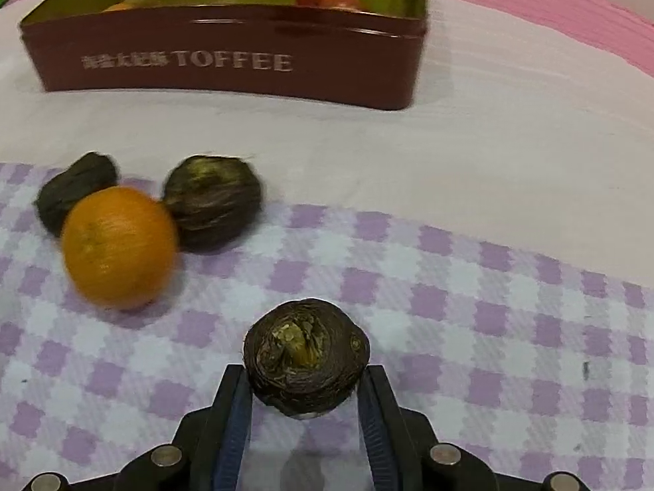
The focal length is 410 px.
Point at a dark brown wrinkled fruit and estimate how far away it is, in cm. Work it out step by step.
Pixel: (304, 355)
Opposite edges: (262, 400), (345, 314)
Apparent size = √((345 − 262)² + (400 − 314)²) = 120 px
Real size ≈ 3.5 cm
Distance from the camera = focal length × real size ÷ apparent size = 410 × 3.5 ÷ 120 = 12.0 cm
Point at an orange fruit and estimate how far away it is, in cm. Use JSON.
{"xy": [119, 238], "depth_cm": 11.6}
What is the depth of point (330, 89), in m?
0.185
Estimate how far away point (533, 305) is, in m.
0.142
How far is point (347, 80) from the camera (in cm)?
17.9
